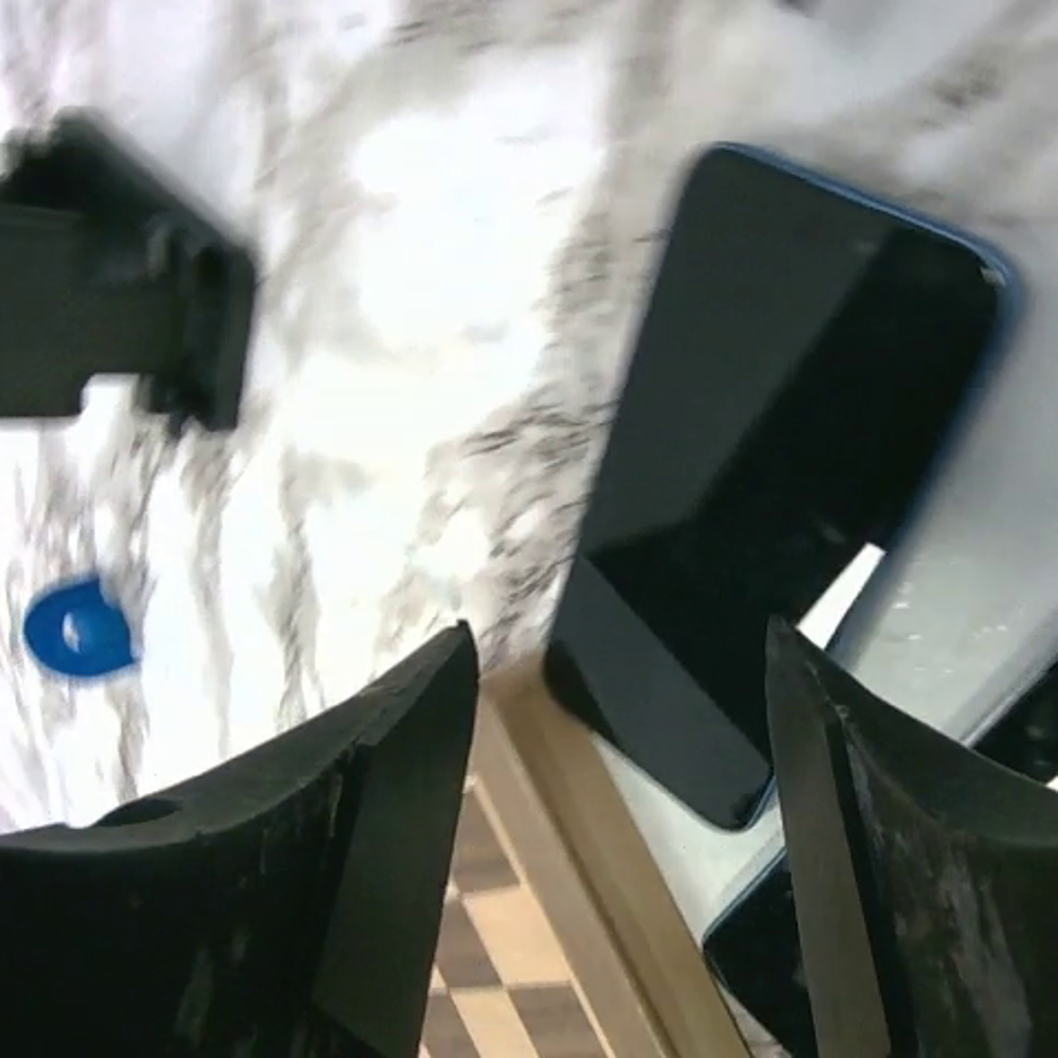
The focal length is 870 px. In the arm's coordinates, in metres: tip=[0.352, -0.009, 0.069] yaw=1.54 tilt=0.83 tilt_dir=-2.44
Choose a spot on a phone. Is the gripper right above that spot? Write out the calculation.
Phone: pixel (818, 336)
Going straight down, the gripper lands at: (762, 571)
Gap right in the image ≈ 0.011 m
Gap up in the image ≈ 0.050 m
Image right, in the arm's axes = (cos(yaw), sin(yaw)) = (cos(1.54), sin(1.54)) = (0.031, 1.000)
Image up, in the arm's axes = (-sin(yaw), cos(yaw)) = (-1.000, 0.031)
Move = gap right × image right + gap up × image up = 0.011 × (0.031, 1.000) + 0.050 × (-1.000, 0.031) = (-0.050, 0.013) m
New position = tip + move = (0.352, -0.009) + (-0.050, 0.013) = (0.302, 0.004) m
Distance to move = √((-0.050)² + 0.013²) = 0.052 m
Lined up (within 0.02 m)? 0.052 ≥ 0.02, so no
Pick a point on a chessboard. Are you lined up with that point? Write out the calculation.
Chessboard: pixel (505, 992)
Going straight down, the gripper lands at: (762, 571)
Gap right in the image ≈ -0.073 m
Gap up in the image ≈ -0.140 m
Image right, in the arm's axes = (cos(yaw), sin(yaw)) = (cos(1.54), sin(1.54)) = (0.031, 1.000)
Image up, in the arm's axes = (-sin(yaw), cos(yaw)) = (-1.000, 0.031)
Move = gap right × image right + gap up × image up = -0.073 × (0.031, 1.000) + (-0.140) × (-1.000, 0.031) = (0.138, -0.077) m
New position = tip + move = (0.352, -0.009) + (0.138, -0.077) = (0.490, -0.086) m
Distance to move = √(0.138² + (-0.077)²) = 0.158 m
Lined up (within 0.02 m)? 0.158 ≥ 0.02, so no
